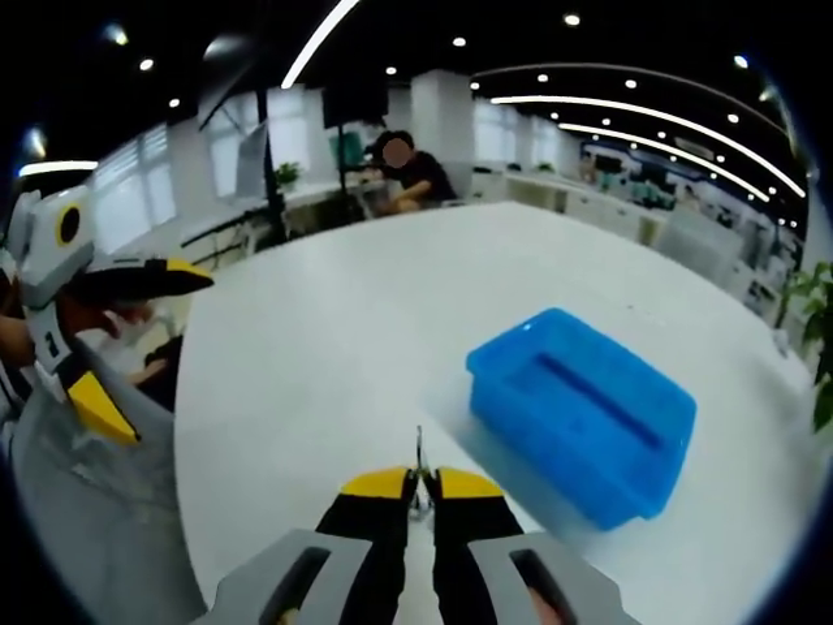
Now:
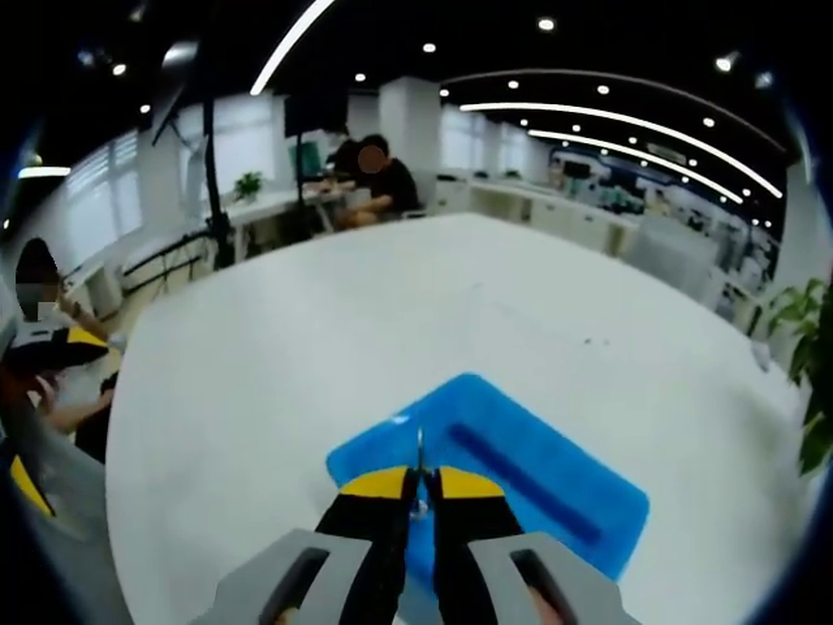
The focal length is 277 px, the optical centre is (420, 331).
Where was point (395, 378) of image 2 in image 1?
[483, 323]
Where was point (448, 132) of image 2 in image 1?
[480, 124]
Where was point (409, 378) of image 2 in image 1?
[495, 323]
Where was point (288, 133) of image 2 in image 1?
[327, 124]
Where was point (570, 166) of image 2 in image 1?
[601, 160]
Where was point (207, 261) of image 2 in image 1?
[248, 246]
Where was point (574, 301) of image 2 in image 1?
[616, 277]
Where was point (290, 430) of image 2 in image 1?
[398, 362]
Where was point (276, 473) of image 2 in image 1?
[390, 396]
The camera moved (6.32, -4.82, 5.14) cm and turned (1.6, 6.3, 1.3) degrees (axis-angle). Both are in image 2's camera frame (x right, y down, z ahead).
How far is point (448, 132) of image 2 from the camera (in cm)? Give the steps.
Same point in image 1: (480, 124)
Lens distortion: too large to triangulate
Depth by eye ≈ 363.8 cm
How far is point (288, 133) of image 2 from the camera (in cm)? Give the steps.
Same point in image 1: (327, 124)
Lens distortion: too large to triangulate
Depth by eye ≈ 131.9 cm
